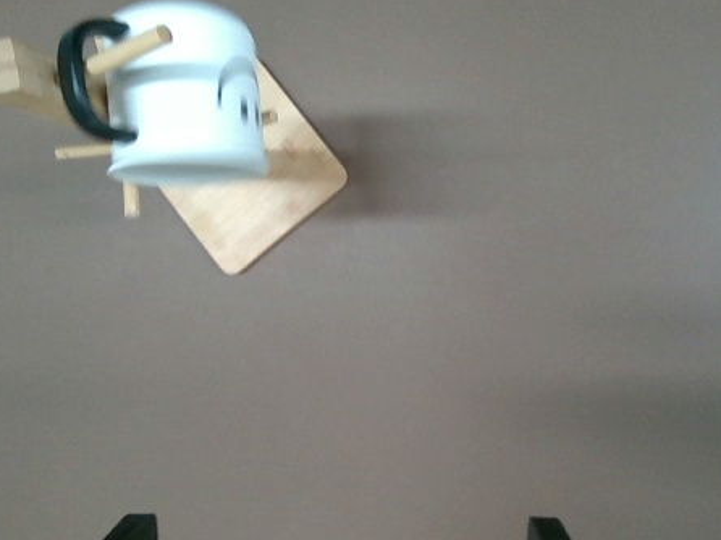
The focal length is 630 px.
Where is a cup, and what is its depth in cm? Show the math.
Pixel: (185, 105)
Endpoints: (65, 103), (258, 83)
Size in the image = √((258 − 65)² + (103 − 83)²) = 194 px
Physical size ≈ 10.4 cm
Distance = focal length × physical size ÷ size in the image = 630 × 10.4 ÷ 194 = 33.8 cm
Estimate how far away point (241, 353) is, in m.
0.648
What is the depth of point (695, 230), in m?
0.575
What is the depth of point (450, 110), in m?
0.597
